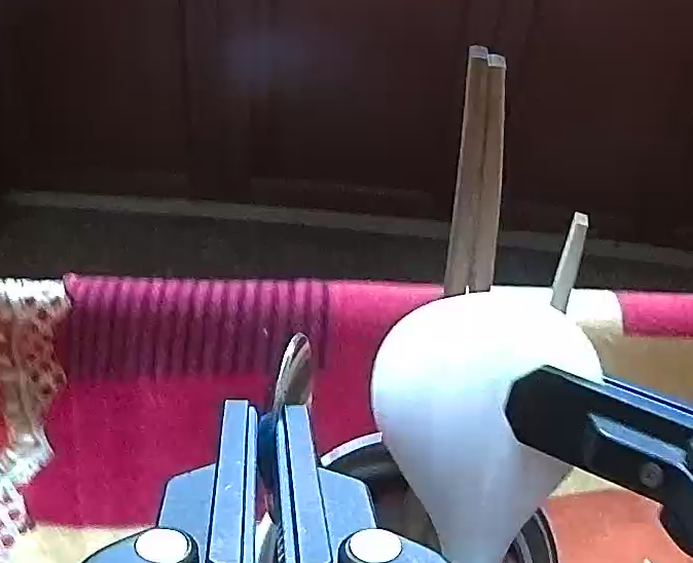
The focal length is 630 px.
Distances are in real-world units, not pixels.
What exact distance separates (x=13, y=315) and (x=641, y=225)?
3.696ft

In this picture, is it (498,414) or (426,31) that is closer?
(498,414)

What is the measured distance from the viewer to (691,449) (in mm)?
107

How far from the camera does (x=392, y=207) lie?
111.9 centimetres

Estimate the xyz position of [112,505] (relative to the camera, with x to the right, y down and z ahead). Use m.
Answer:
(-0.106, 0.105, 0.267)

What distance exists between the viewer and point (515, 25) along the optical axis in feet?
2.83

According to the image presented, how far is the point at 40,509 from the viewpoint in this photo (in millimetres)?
265

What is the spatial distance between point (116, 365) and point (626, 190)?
3.369 ft

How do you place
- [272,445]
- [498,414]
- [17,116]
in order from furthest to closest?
[17,116] > [498,414] > [272,445]

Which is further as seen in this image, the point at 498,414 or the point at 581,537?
the point at 581,537

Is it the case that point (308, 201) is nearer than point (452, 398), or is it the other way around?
point (452, 398)

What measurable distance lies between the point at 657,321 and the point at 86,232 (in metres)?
0.99

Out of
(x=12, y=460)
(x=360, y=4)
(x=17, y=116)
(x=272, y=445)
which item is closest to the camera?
(x=272, y=445)

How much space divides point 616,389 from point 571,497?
0.20m

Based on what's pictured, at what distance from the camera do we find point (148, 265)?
103.8 cm

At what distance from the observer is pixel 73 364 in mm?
292

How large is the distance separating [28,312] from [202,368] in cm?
9.5

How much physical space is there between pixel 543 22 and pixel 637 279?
1.827 feet

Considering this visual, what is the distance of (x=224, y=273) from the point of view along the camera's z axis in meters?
1.05

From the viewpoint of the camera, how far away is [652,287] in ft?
3.78

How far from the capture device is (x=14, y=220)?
106.1 centimetres

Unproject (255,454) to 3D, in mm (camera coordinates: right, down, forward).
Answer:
(-15, 30, 106)

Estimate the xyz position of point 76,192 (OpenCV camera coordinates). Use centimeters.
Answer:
(-50.0, -16.7, 109.8)
